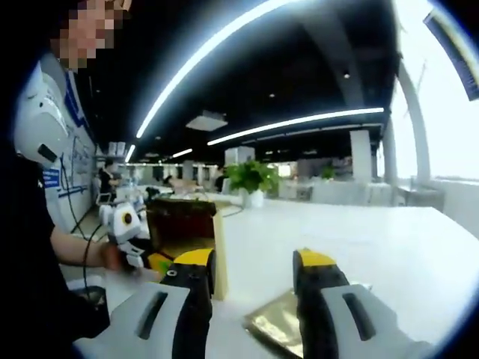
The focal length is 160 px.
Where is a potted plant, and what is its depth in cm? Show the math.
Pixel: (251, 177)
Edge pixels: (232, 189), (278, 177)
Apparent span = sqrt((278 - 232)^2 + (189 - 177)^2) = 48 px
Real span: about 30.8 cm
Depth = focal length * real span / apparent span = 160 * 30.8 / 48 = 102.7 cm
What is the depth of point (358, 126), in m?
4.523
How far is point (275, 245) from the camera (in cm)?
44.2
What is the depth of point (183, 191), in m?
1.441
